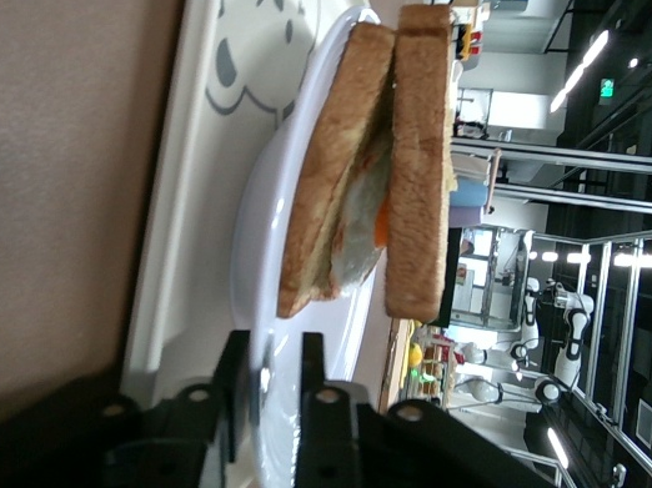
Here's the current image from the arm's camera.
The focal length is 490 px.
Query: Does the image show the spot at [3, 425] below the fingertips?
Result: yes
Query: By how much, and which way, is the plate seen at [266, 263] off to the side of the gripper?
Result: 0.2 cm left
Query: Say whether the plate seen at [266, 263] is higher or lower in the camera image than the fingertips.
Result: higher
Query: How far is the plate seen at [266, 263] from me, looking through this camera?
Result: 14.8 cm
